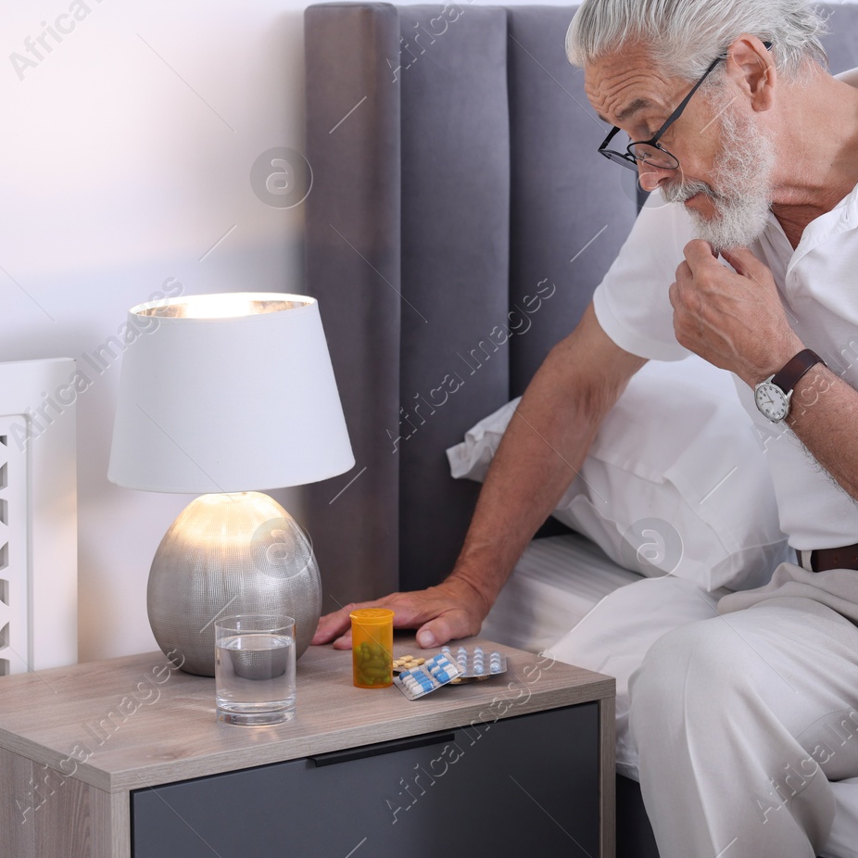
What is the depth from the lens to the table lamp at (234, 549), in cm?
368.1
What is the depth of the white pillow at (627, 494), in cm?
395.4
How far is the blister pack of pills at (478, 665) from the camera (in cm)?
368.5
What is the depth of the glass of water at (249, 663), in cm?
357.5
